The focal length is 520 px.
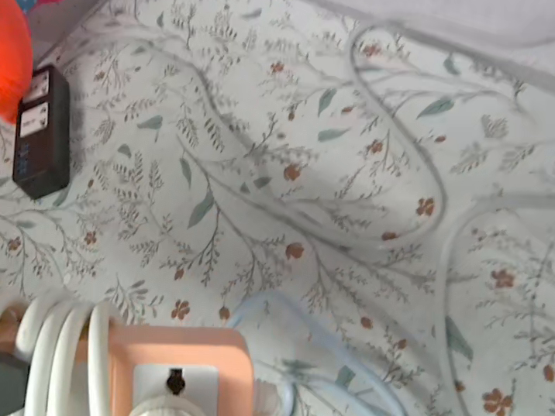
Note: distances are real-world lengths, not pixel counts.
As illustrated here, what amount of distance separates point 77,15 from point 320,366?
57.1 cm

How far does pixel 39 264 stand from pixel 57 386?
34.5 centimetres

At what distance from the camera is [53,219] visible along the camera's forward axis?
51.3 centimetres

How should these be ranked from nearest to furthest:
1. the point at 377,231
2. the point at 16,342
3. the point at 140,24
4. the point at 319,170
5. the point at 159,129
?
the point at 16,342 → the point at 377,231 → the point at 319,170 → the point at 159,129 → the point at 140,24

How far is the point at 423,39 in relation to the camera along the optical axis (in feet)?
1.719

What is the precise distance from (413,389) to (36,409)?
0.262m

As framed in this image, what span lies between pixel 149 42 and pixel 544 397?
1.695 feet

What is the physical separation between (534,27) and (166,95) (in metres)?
0.354

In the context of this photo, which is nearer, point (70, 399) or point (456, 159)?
point (70, 399)

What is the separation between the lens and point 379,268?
0.414m

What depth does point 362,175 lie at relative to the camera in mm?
461

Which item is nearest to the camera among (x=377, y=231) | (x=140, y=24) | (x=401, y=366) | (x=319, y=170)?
(x=401, y=366)

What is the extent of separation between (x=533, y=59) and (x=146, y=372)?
444mm

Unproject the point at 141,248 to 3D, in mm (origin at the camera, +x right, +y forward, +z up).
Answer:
(-128, 472, -35)

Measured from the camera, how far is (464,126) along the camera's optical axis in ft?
1.520

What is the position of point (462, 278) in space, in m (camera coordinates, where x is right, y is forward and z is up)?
(0.132, 0.397, -0.048)

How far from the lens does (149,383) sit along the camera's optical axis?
197 mm

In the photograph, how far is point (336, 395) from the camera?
1.220ft

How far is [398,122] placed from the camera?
1.573 feet

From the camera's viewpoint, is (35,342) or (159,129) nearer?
(35,342)

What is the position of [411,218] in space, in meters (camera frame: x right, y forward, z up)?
(0.104, 0.429, -0.008)

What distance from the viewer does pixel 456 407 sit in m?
0.347

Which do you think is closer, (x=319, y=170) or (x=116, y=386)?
(x=116, y=386)
